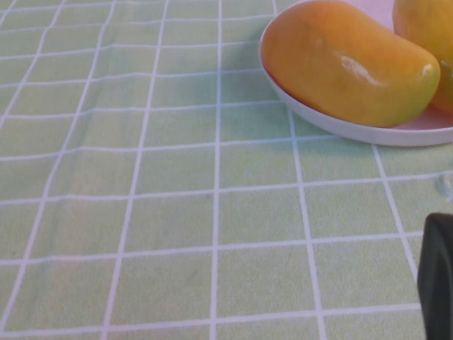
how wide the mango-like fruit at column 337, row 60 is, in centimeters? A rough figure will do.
6 centimeters.
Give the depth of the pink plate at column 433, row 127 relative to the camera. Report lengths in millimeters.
315 millimeters.
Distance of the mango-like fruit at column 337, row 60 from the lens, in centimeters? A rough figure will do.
29 centimeters.
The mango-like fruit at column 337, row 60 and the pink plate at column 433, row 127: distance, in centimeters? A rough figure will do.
8 centimeters.
